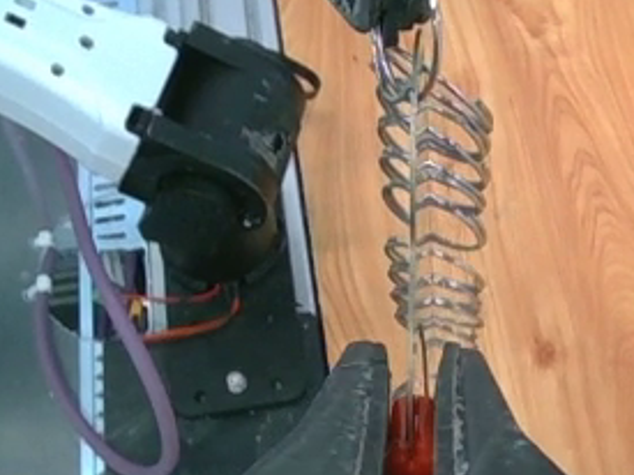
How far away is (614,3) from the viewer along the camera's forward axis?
63.9 cm

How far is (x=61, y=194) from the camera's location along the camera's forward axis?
23.68 inches

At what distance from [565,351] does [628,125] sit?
0.516 feet

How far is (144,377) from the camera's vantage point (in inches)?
20.18

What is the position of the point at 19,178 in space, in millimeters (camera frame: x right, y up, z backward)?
(-176, 35, -612)

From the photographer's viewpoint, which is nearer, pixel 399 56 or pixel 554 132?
pixel 399 56

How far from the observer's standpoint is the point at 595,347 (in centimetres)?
51.9

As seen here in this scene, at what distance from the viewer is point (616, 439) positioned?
1.617ft

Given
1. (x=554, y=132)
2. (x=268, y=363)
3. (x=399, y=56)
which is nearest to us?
(x=399, y=56)

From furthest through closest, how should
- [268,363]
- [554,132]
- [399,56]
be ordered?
[554,132]
[268,363]
[399,56]

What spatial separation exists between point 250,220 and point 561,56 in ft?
0.878

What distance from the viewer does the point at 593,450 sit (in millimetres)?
492

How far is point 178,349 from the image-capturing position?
53.4cm

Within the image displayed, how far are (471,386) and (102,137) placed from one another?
1.105 ft

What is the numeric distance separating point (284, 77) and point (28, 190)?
21.9 centimetres

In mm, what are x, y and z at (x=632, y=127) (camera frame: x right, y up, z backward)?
(193, 67, -588)

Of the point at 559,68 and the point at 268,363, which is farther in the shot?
the point at 559,68

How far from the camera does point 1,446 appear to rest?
526 mm

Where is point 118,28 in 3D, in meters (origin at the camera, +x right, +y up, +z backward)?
(-0.085, 0.091, -0.444)

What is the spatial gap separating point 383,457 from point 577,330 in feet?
1.455

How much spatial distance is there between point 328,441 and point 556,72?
0.547 meters

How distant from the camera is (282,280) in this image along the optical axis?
21.60 inches
